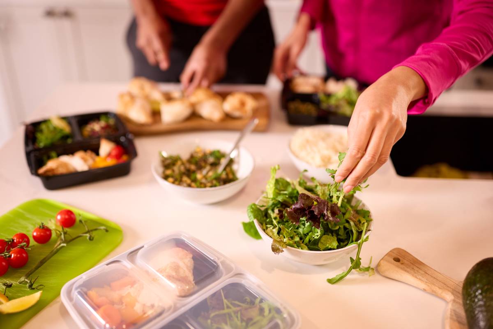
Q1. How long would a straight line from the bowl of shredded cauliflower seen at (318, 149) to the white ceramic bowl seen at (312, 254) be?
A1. 25.7 cm.

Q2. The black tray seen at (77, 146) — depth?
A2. 94.7 cm.

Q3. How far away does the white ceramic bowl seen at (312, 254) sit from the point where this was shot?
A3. 68.4 cm.

